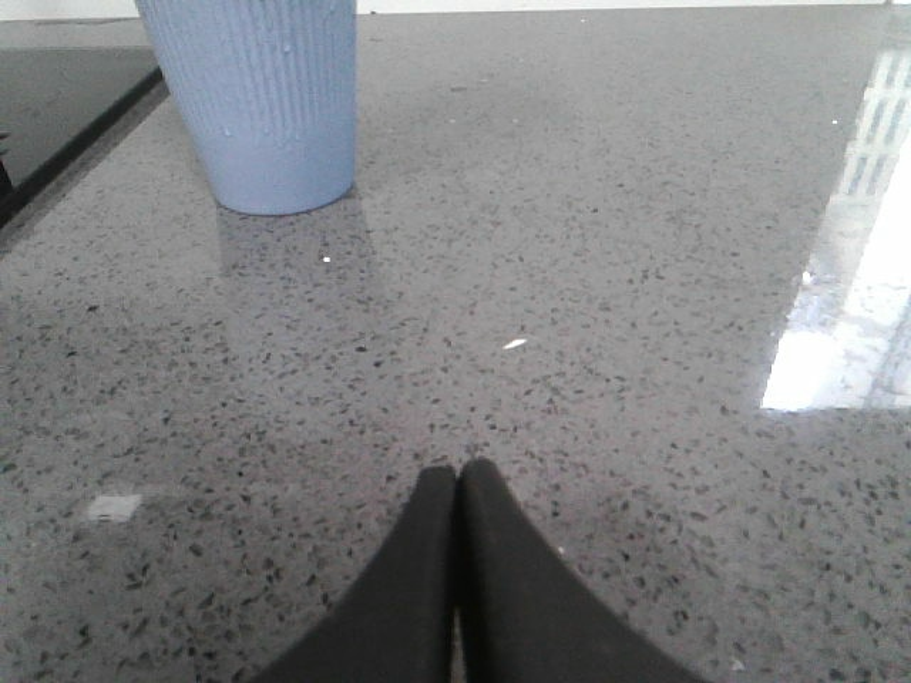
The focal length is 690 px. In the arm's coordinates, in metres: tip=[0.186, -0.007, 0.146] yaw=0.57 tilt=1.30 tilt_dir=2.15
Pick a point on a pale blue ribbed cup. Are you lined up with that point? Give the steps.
Pale blue ribbed cup: pixel (258, 71)
Going straight down, the gripper lands at: (473, 623)
Gap right in the image ≈ -0.060 m
Gap up in the image ≈ 0.155 m
Image right, in the arm's axes = (cos(yaw), sin(yaw)) = (cos(0.57), sin(0.57)) = (0.842, 0.540)
Image up, in the arm's axes = (-sin(yaw), cos(yaw)) = (-0.540, 0.842)
Move = gap right × image right + gap up × image up = -0.060 × (0.842, 0.540) + 0.155 × (-0.540, 0.842) = (-0.134, 0.098) m
New position = tip + move = (0.186, -0.007) + (-0.134, 0.098) = (0.052, 0.091) m
Distance to move = √((-0.134)² + 0.098²) = 0.166 m
Lined up (within 0.02 m)? 0.166 ≥ 0.02, so no
